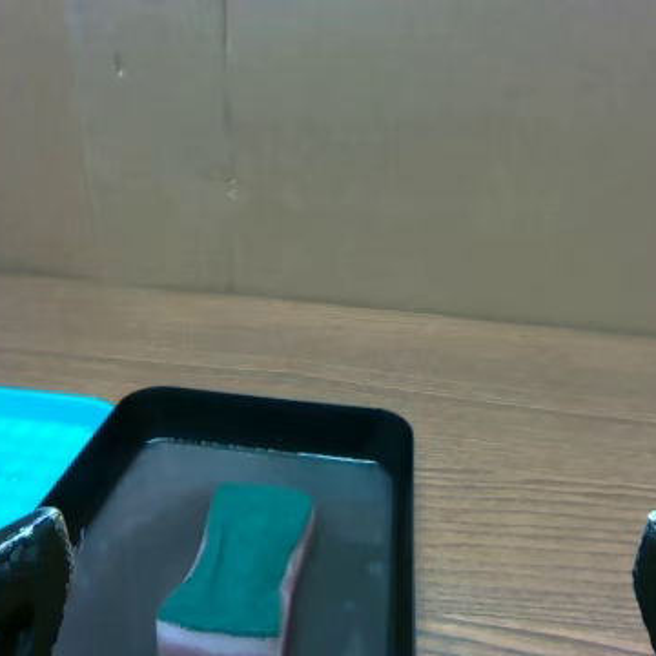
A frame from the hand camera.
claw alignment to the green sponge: 5.4 cm to the left / 14.6 cm down.
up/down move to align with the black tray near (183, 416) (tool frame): 14.7 cm down.
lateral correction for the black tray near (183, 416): 11.3 cm to the left.
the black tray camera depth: 39.3 cm.
